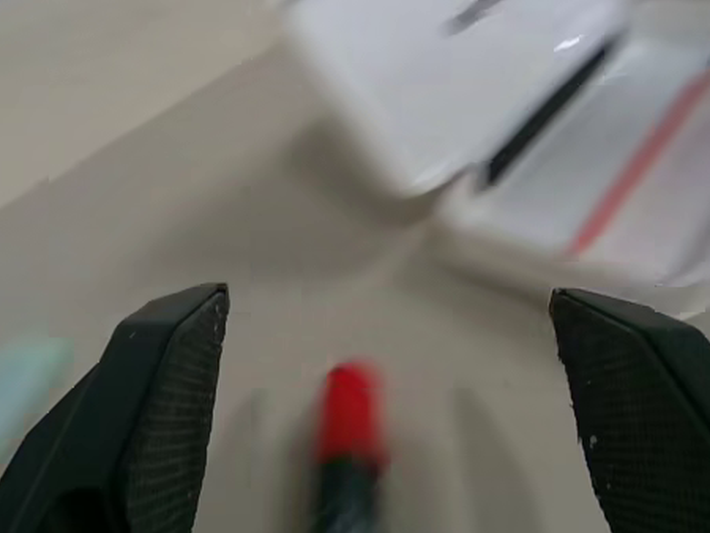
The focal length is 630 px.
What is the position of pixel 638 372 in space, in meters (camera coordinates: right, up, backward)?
(0.034, -0.013, -0.076)

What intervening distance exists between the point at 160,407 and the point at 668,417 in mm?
56

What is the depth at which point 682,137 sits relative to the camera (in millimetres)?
275

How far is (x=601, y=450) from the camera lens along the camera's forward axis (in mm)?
87

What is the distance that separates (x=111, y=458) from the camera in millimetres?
60

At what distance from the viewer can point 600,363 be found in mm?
87

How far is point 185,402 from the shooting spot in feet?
0.26

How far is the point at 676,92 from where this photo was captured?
0.30 meters

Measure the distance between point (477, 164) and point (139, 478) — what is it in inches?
8.87

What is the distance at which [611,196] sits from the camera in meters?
0.26

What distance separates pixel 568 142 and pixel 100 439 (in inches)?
10.48

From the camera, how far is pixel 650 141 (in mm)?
277

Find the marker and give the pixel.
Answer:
[351,420]

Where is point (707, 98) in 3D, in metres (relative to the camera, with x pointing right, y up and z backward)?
(0.165, 0.079, -0.291)

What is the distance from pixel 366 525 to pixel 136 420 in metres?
0.11

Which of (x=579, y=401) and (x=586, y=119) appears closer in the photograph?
(x=579, y=401)
